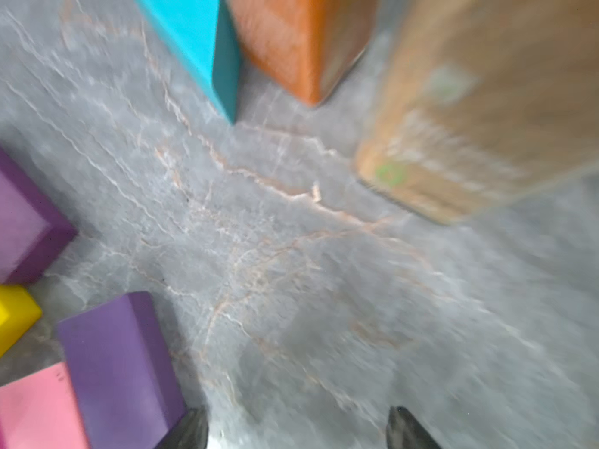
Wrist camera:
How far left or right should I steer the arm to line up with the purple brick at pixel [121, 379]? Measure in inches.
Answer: For the purple brick at pixel [121, 379]: 2.5 in left.
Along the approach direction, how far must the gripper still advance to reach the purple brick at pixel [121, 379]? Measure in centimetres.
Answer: The purple brick at pixel [121, 379]: 1.2 cm.
